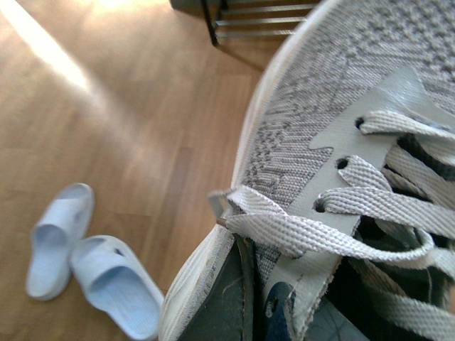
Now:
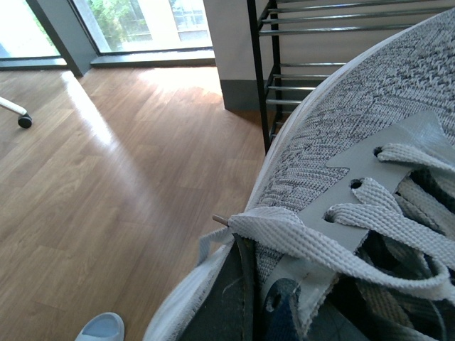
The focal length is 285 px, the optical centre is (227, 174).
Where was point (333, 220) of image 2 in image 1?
on the gripper
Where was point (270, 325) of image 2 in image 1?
on the gripper
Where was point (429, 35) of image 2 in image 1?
out of view
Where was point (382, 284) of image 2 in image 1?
on the gripper
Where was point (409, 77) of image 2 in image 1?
moved
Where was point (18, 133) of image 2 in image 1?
out of view
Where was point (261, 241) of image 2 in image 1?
on the gripper
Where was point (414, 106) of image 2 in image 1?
moved
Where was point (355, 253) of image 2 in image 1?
on the gripper
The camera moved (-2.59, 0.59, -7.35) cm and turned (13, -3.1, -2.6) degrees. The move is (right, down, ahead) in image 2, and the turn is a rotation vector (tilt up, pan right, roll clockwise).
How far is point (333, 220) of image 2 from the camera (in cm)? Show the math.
In image 1: it moves with the camera, so can't triangulate
Estimated depth ~ 7.6 cm
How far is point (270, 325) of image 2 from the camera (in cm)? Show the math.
In image 1: it moves with the camera, so can't triangulate
Estimated depth ~ 6.4 cm
